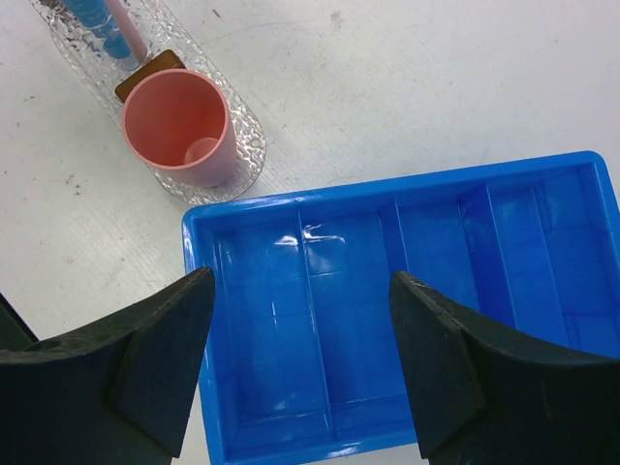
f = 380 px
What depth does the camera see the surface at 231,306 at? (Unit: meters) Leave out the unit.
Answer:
0.363
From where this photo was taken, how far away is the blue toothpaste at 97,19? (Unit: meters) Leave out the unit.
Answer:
0.322
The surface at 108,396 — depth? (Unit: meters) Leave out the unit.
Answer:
0.070
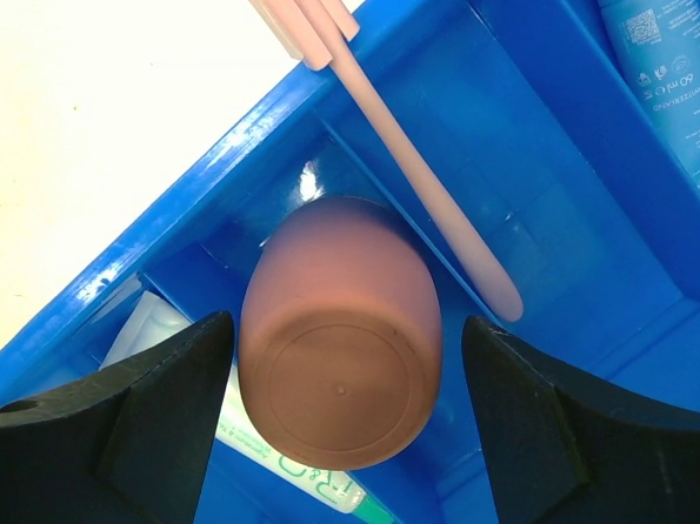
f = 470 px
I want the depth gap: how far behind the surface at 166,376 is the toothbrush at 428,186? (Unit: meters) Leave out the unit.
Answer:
0.058
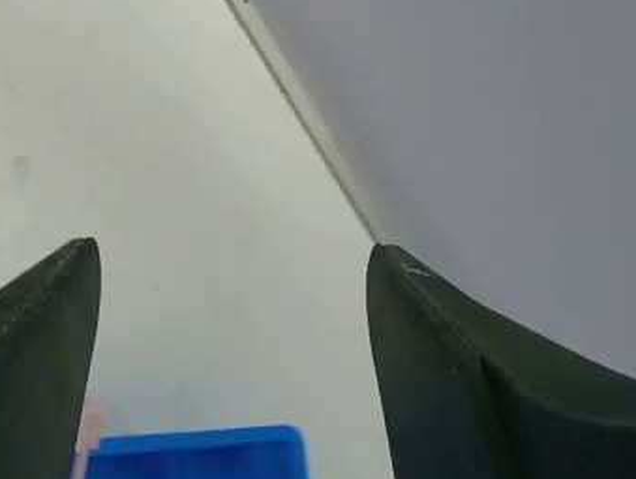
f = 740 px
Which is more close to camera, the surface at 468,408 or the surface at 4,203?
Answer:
surface at 468,408
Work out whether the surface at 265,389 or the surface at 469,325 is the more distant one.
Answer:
surface at 265,389
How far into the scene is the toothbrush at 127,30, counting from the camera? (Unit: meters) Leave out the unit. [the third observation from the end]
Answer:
0.351
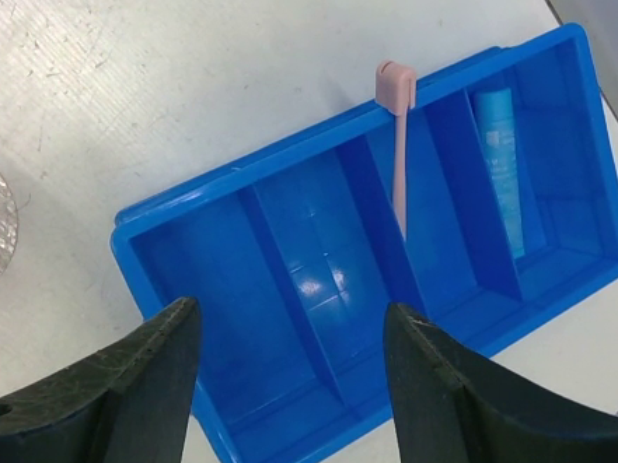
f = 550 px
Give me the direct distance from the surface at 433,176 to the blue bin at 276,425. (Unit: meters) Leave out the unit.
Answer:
0.232
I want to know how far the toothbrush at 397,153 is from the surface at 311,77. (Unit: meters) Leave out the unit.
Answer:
0.095
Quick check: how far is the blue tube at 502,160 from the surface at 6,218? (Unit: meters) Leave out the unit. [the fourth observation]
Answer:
0.364
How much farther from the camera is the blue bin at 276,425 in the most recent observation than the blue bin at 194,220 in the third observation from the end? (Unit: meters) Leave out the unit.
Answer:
0.254
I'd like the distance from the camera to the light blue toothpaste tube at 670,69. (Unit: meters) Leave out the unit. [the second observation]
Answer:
0.179
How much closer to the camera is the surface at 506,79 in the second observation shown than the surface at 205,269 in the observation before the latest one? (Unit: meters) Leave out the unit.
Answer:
0.411
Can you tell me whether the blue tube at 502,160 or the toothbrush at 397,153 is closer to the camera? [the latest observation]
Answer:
toothbrush
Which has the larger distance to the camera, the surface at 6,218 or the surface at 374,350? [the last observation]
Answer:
surface at 374,350
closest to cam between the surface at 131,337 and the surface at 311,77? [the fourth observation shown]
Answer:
surface at 131,337
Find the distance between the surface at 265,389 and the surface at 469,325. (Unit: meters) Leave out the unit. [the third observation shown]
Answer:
0.533
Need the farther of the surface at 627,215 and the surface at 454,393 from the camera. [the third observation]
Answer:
surface at 627,215
